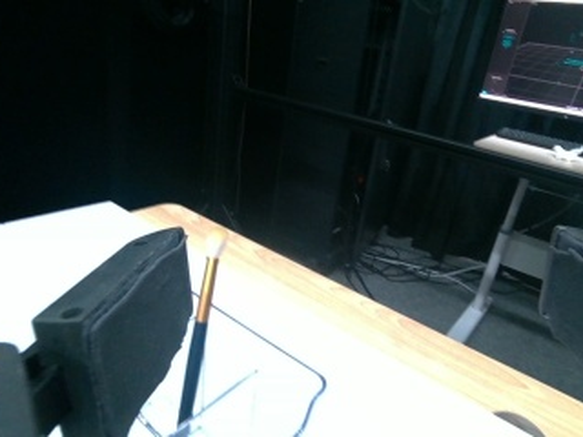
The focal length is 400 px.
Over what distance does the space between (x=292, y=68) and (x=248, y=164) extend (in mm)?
455

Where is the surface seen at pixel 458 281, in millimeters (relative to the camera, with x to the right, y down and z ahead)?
(814, 307, 1862)

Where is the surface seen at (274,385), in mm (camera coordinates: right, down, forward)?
(-8, 83, 199)

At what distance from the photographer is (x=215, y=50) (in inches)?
48.48

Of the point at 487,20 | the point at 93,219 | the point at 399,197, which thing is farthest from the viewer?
the point at 399,197

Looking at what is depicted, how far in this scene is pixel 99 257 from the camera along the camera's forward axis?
1.465 ft

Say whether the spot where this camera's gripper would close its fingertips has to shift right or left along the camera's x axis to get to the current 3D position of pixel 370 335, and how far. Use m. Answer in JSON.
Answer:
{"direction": "right", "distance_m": 0.063}

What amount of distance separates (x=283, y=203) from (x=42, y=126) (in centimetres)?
89.2

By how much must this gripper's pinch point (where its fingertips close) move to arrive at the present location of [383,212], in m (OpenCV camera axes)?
(0.461, -0.039, 1.915)

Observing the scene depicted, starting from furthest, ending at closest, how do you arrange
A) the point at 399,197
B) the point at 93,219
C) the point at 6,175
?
the point at 399,197, the point at 6,175, the point at 93,219

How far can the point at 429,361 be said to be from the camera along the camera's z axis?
0.38m

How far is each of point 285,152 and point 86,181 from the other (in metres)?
0.72

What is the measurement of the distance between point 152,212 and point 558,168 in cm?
87.5

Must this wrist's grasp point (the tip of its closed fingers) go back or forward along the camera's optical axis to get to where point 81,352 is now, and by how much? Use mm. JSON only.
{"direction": "back", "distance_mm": 51}

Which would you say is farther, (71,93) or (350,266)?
(350,266)

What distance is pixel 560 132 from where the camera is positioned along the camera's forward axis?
1.41 m

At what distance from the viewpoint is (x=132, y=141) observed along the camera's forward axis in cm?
133.9

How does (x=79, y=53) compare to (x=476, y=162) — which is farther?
(x=79, y=53)

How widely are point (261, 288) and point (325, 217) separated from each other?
1.22 metres

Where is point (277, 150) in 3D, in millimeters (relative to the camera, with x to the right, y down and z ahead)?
(-53, -282, 1651)

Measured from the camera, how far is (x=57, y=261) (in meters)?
0.43

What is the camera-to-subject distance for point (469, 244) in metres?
2.01

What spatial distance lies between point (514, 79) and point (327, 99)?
0.67m

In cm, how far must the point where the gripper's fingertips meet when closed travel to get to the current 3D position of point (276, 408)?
12.6

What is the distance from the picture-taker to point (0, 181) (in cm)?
108.4

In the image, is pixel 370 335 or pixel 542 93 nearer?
pixel 370 335

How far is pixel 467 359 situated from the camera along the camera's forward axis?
383mm
